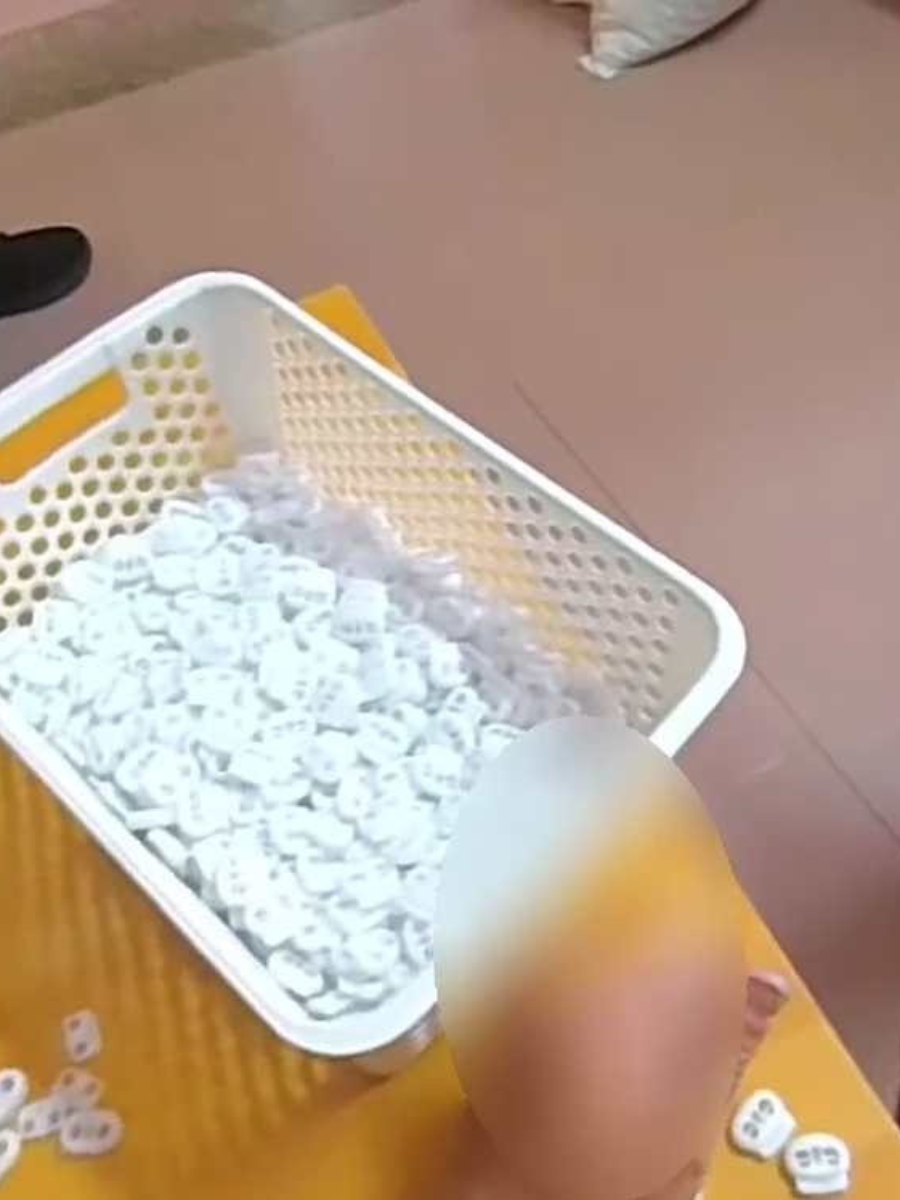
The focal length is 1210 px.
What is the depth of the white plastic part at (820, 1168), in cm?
43.0
